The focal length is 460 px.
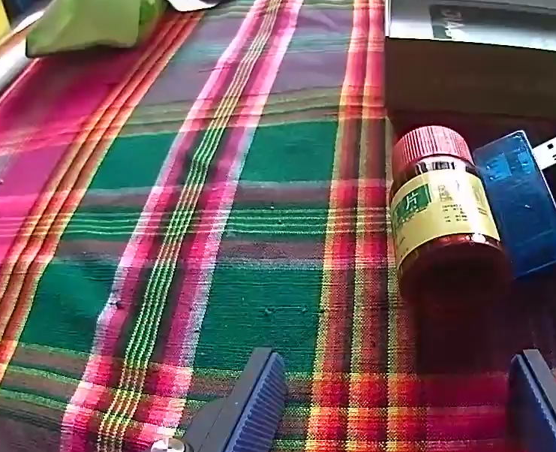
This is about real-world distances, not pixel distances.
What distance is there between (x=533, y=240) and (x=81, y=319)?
15.3 cm

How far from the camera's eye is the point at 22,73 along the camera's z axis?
0.33m

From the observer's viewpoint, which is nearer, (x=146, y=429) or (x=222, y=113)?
(x=146, y=429)

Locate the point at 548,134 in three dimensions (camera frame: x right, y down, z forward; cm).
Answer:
(11.5, -4.1, 17.3)

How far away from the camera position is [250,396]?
9.8 centimetres

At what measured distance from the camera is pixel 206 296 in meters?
0.15

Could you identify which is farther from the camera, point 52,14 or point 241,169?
point 52,14

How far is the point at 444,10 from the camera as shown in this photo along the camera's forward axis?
0.27 m

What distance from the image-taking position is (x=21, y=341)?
0.503 ft

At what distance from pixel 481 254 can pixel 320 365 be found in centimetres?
5.5

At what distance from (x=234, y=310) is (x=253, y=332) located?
1.1cm

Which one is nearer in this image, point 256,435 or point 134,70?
point 256,435

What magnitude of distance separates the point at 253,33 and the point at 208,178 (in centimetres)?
13.7

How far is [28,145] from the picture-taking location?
0.24 m

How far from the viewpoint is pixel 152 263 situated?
16.5cm

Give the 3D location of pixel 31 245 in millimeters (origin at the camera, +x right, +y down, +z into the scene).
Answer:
(-112, 7, 187)

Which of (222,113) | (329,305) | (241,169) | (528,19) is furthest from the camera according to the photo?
(528,19)

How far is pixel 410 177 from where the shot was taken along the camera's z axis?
13.2 centimetres

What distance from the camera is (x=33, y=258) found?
18.0cm

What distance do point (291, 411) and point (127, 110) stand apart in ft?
0.62

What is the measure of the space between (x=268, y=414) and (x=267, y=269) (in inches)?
2.26

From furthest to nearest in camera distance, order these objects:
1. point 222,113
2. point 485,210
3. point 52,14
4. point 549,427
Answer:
point 52,14 > point 222,113 > point 485,210 > point 549,427

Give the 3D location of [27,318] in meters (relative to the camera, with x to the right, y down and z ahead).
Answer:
(-0.100, 0.034, 0.160)
